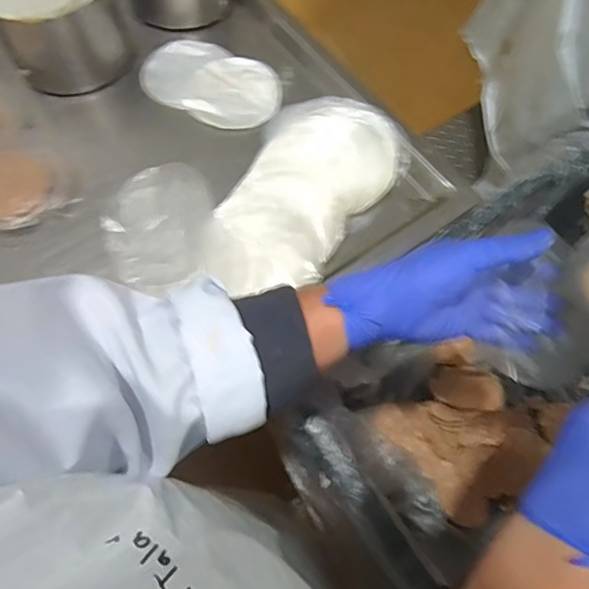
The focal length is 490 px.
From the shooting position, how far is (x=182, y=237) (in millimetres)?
538

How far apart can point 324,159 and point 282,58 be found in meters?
0.360

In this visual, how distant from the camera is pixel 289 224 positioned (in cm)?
52.0

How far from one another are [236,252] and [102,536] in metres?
0.335

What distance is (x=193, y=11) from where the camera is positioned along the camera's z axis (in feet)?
2.223

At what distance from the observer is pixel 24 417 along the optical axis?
0.820ft

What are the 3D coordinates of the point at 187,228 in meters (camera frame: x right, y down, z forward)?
(-0.114, -0.074, 0.540)

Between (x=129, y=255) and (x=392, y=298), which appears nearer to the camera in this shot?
(x=392, y=298)

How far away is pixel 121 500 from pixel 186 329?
10.0 cm

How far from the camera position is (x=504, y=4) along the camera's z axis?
3.063 feet

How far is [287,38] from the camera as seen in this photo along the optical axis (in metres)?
0.762

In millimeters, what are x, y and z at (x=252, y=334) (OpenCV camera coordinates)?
(-25, 23, 318)

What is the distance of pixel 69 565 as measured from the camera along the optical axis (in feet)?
0.667

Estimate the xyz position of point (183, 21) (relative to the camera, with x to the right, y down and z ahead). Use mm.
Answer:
(-160, -398, 686)

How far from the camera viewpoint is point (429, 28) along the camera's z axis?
1.967 meters

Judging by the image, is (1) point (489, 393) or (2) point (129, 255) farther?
(1) point (489, 393)

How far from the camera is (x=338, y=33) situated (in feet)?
6.227

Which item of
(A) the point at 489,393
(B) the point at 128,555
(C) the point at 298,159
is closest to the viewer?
(B) the point at 128,555

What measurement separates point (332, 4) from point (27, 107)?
170.0cm

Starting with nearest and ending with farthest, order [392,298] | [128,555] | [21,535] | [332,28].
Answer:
[21,535], [128,555], [392,298], [332,28]

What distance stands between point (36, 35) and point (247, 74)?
24.2 centimetres

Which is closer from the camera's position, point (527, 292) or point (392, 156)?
point (527, 292)

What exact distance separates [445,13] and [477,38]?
1257 millimetres
